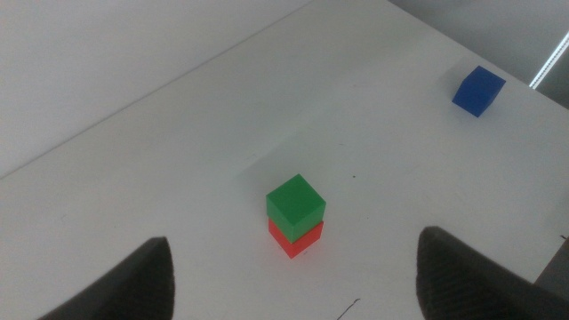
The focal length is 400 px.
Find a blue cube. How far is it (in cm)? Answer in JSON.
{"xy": [477, 91], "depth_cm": 62.7}
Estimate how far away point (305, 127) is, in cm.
66.8
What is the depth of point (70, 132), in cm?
62.1
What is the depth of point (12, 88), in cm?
51.7
